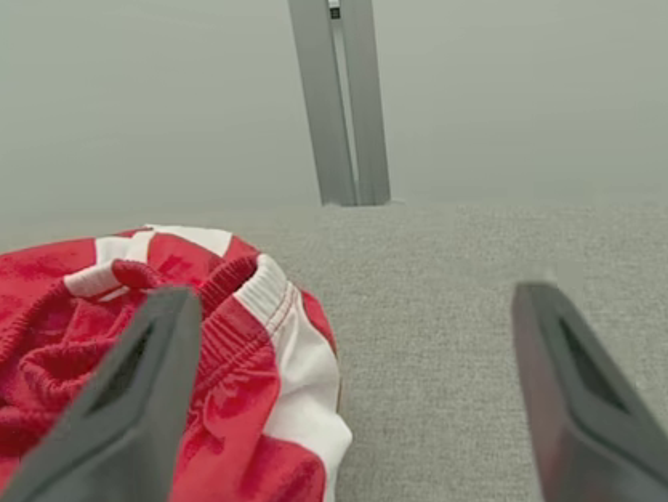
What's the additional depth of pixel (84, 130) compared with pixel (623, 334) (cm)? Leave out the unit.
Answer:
53.0
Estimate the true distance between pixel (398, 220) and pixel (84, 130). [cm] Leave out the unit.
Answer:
51.1
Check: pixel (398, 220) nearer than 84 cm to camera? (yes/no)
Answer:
yes
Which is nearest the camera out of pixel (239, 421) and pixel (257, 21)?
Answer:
pixel (239, 421)
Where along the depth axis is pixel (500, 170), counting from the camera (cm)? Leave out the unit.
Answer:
80.0
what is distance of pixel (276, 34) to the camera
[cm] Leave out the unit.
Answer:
78.1
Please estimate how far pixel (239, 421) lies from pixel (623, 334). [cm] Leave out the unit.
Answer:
18.8
